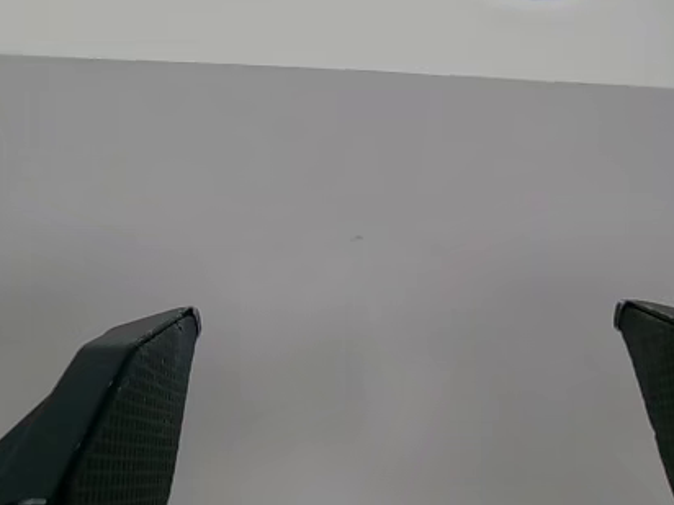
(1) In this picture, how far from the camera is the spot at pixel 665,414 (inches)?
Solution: 3.5
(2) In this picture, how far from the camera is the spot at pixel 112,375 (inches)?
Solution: 2.9
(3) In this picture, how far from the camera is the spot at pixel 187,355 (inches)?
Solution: 4.0
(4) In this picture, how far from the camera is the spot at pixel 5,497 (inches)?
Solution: 2.3
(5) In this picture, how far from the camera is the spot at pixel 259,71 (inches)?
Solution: 13.6
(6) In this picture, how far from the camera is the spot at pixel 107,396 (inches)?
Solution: 2.7
